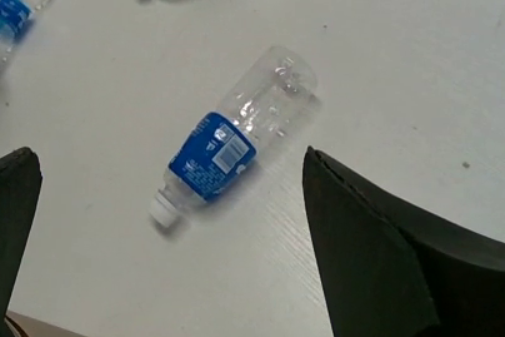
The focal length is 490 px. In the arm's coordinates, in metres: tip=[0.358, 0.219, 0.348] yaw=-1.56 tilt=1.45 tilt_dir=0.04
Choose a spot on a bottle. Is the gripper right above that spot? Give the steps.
Bottle: at (259, 109)
Going straight down, the gripper lands at: (290, 323)
Gap right in the image ~ -0.012 m
Gap up in the image ~ 0.212 m
Image right, in the arm's axes = (cos(yaw), sin(yaw)) = (cos(-1.56), sin(-1.56)) = (0.011, -1.000)
Image up, in the arm's axes = (-sin(yaw), cos(yaw)) = (1.000, 0.011)
Move = gap right * image right + gap up * image up = -0.012 * (0.011, -1.000) + 0.212 * (1.000, 0.011) = (0.212, 0.014) m
Goal = tip + move = (0.358, 0.219) + (0.212, 0.014) = (0.570, 0.233) m
Distance to move = sqrt(0.212**2 + 0.014**2) = 0.212 m
Lined up (within 0.02 m)? 0.212 >= 0.02, so no
